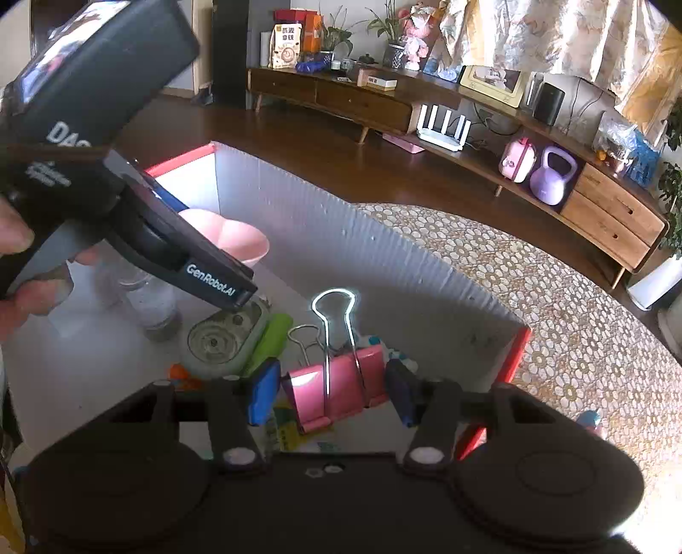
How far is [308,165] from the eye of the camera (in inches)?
57.98

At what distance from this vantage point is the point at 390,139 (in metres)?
1.706

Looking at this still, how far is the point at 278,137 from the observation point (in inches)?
65.65

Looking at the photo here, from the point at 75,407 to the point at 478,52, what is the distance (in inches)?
71.34

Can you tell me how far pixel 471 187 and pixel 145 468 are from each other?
1.731m

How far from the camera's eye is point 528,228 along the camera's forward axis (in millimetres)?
1330

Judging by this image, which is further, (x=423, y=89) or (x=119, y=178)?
(x=423, y=89)

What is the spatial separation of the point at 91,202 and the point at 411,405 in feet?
0.420

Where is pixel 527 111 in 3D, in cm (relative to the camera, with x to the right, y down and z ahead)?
(96.7, -90.3, 119.8)

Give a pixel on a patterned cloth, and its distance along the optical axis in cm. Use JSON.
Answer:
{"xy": [554, 320], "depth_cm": 29.5}

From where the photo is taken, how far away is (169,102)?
214.3cm

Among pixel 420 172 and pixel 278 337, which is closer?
pixel 278 337

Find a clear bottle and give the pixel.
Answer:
[149,303]

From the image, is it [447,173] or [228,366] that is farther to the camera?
[447,173]

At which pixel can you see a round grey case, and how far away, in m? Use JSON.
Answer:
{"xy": [222, 337], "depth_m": 0.214}

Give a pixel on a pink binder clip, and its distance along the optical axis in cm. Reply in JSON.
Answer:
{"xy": [337, 384], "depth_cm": 13.1}

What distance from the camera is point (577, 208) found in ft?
3.539

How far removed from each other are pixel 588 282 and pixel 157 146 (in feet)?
6.812

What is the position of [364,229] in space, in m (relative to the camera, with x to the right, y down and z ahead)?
(0.018, -0.037, 0.191)

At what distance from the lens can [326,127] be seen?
5.900 feet

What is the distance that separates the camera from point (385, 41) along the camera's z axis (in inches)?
55.05
